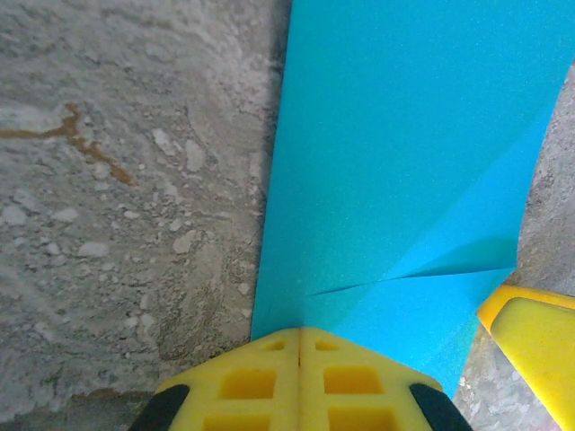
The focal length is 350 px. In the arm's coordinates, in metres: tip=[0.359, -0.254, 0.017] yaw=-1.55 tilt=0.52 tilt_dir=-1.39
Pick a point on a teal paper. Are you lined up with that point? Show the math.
Teal paper: pixel (418, 102)
Where the gripper would land: (295, 347)
Error right in the picture ≈ 0.032 m
Error up in the picture ≈ 0.061 m
Picture right, in the arm's axes = (cos(yaw), sin(yaw)) = (cos(-1.55), sin(-1.55)) = (0.021, -1.000)
Picture up, in the arm's axes = (-sin(yaw), cos(yaw)) = (1.000, 0.021)
Move = error right * picture right + error up * picture up = 0.032 * (0.021, -1.000) + 0.061 * (1.000, 0.021) = (0.062, -0.031) m
New position = tip + move = (0.359, -0.254) + (0.062, -0.031) = (0.421, -0.285) m
Distance to move = sqrt(0.062^2 + (-0.031)^2) = 0.069 m
Lined up (within 0.02 m)? 0.069 >= 0.02, so no
